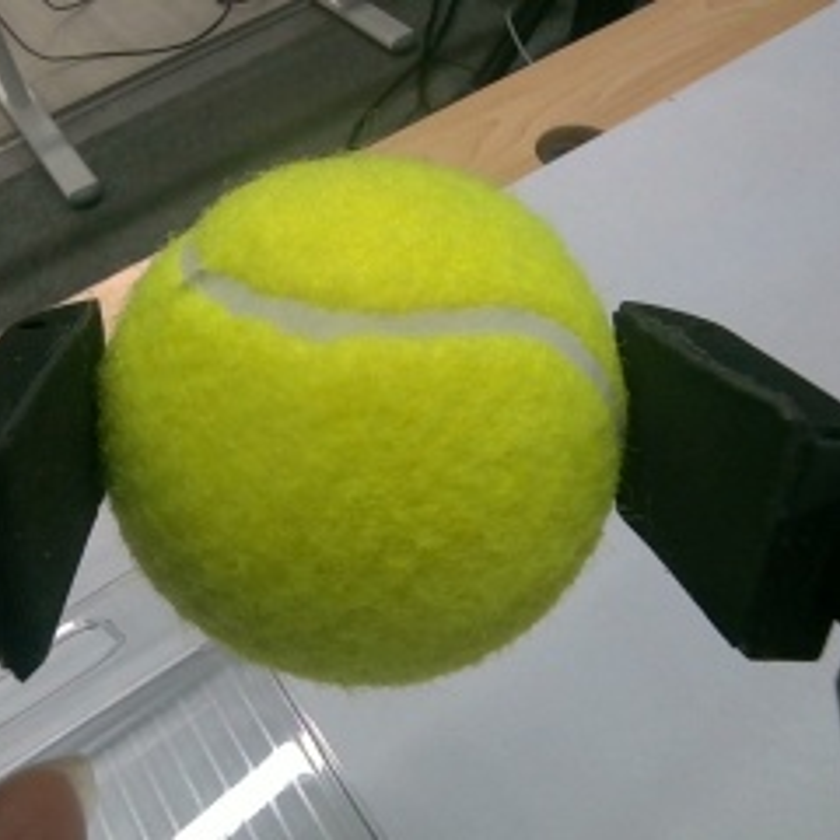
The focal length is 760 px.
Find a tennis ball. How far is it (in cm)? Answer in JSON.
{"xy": [362, 376], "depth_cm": 6.4}
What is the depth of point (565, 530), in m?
0.075
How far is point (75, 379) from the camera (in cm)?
8.9
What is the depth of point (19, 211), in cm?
153.6
